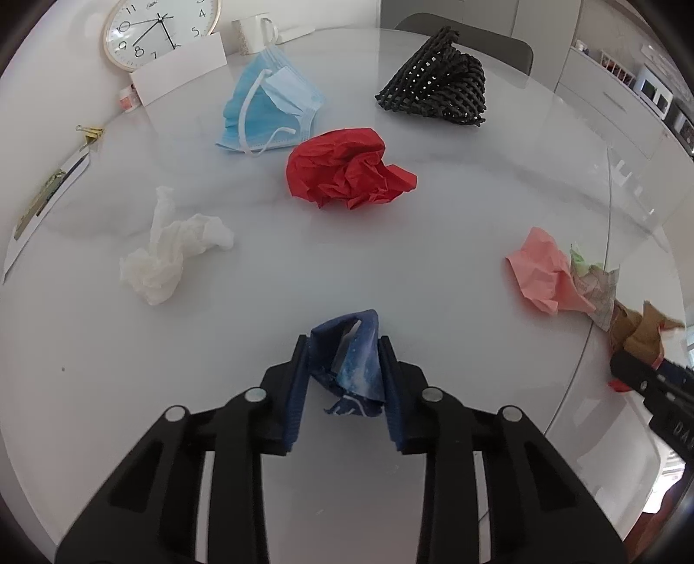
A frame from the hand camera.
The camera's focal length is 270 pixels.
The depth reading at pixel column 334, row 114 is twenty-two centimetres.
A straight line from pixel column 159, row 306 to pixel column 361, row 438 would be thirteen centimetres long.
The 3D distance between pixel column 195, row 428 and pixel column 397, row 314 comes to ten centimetres.
